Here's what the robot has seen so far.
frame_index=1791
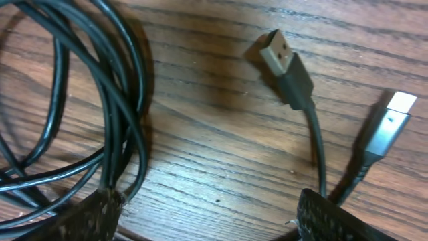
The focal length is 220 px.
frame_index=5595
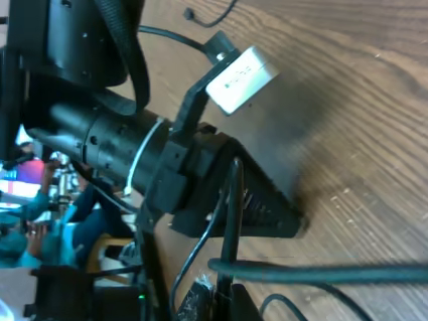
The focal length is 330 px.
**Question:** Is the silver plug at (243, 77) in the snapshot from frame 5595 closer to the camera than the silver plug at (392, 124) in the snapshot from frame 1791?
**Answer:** No.

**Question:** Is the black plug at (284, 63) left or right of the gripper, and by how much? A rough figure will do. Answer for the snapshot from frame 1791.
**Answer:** Right: 3 cm.

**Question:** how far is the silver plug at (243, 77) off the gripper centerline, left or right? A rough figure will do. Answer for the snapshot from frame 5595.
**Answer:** Right: 1 cm.

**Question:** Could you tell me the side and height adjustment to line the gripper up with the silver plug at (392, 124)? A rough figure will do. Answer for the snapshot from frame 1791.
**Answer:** Right: 8 cm, then up: 3 cm.

